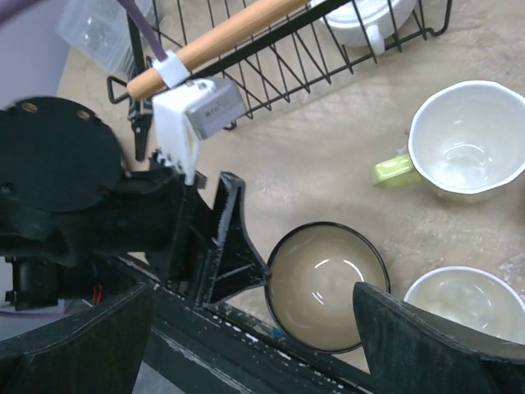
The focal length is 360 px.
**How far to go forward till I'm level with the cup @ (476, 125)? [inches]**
~6.3in

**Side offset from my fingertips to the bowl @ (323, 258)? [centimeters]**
8.0cm to the right

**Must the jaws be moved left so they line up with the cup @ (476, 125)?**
No

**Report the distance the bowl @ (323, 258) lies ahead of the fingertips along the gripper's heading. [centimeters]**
~16.8cm

